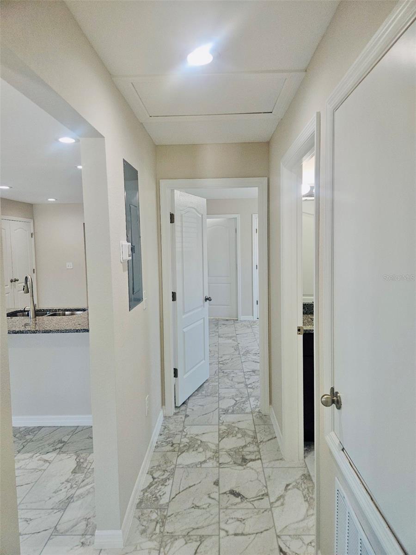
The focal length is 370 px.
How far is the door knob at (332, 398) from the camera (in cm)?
141.2
